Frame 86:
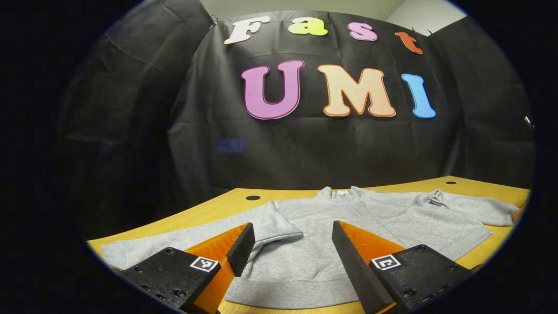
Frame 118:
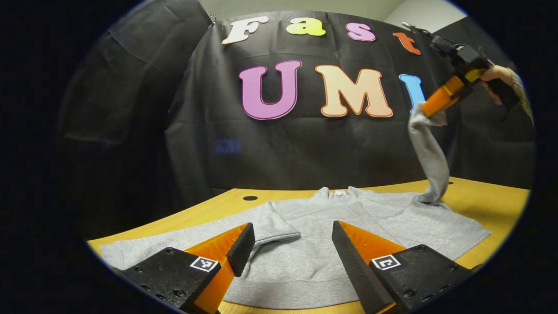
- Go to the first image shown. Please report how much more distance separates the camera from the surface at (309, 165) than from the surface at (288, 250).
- 44.1 centimeters
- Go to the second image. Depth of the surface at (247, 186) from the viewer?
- 72.5 centimeters
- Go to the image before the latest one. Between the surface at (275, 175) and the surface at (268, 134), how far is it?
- 20.3 centimeters
